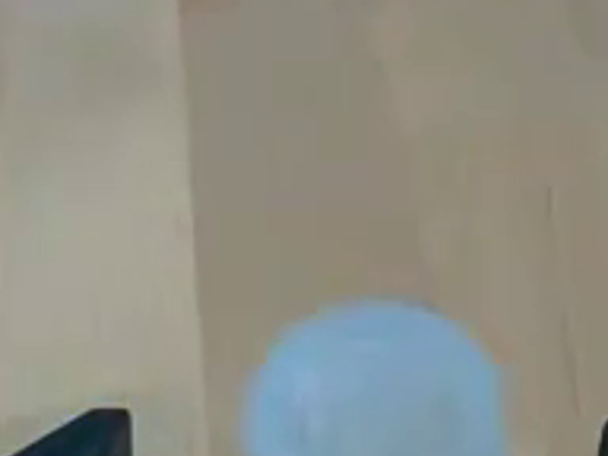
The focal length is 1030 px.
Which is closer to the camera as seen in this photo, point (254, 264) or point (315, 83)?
point (254, 264)

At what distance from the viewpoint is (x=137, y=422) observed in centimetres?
19.2

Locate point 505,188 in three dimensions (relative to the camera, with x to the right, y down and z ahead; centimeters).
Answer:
(4.2, -0.8, 21.7)

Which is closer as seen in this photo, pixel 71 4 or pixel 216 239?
pixel 216 239

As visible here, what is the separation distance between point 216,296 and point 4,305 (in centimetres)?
4.6

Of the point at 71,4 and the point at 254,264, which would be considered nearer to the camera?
the point at 254,264

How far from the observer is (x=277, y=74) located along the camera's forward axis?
24.8 centimetres

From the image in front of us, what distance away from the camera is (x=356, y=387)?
121 millimetres

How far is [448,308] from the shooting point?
0.200 m

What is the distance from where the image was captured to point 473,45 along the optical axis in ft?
0.805

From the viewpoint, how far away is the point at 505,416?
0.184m

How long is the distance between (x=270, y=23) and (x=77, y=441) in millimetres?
182

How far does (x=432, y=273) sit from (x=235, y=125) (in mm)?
62

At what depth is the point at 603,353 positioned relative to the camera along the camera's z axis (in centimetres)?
18.9

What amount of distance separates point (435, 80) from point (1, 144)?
0.340ft

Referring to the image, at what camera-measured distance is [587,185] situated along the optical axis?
0.215 m

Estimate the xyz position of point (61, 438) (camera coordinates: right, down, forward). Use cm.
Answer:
(-2.3, 2.0, 9.5)

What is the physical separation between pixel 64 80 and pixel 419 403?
166 millimetres

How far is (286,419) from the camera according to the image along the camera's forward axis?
120 mm

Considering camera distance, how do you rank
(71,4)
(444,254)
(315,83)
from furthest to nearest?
(71,4), (315,83), (444,254)

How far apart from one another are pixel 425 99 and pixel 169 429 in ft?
0.317

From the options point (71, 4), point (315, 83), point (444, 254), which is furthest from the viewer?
point (71, 4)

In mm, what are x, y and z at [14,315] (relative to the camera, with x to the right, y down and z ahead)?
(-61, 18, 212)
